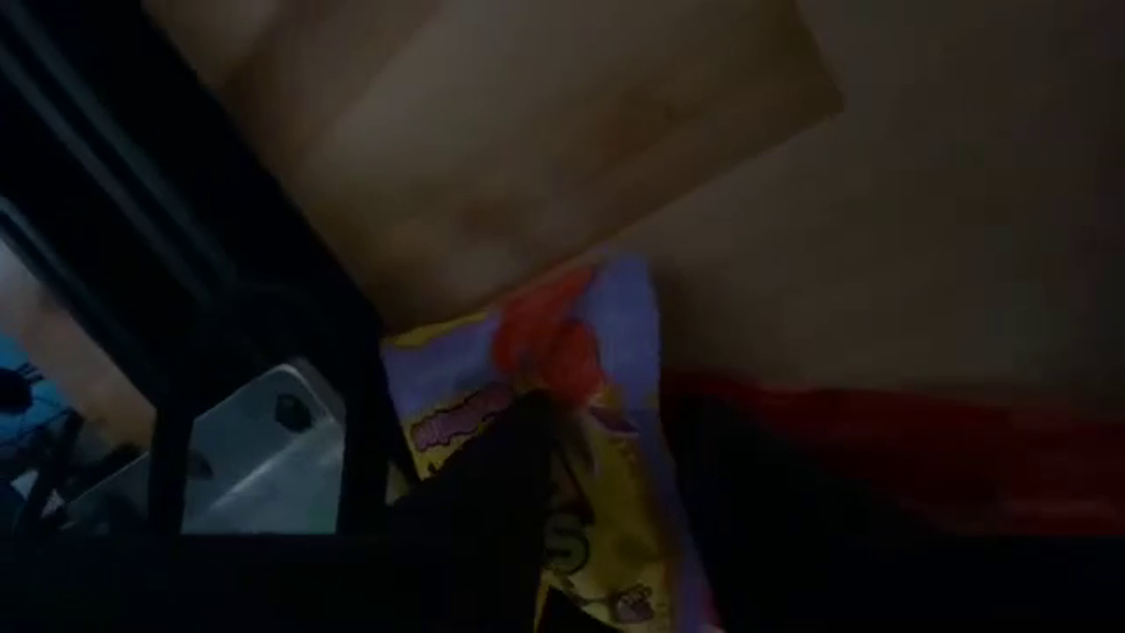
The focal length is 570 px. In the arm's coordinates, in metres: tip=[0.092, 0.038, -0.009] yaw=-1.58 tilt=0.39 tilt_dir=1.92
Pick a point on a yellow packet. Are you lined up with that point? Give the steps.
Yellow packet: pixel (589, 466)
Spot straight below the gripper: (618, 421)
Error right in the picture ≈ -0.001 m
Error up in the picture ≈ 0.001 m
Picture right, in the arm's axes = (cos(yaw), sin(yaw)) = (cos(-1.58), sin(-1.58)) = (-0.009, -1.000)
Picture up, in the arm's axes = (-sin(yaw), cos(yaw)) = (1.000, -0.009)
Move = error right × picture right + error up × picture up = -0.001 × (-0.009, -1.000) + 0.001 × (1.000, -0.009) = (0.001, 0.001) m
Goal = tip + move = (0.092, 0.038) + (0.001, 0.001) = (0.093, 0.039) m
Length of the move = √(0.001² + 0.001²) = 0.001 m
Lined up (within 0.02 m)? 0.001 < 0.02, so yes
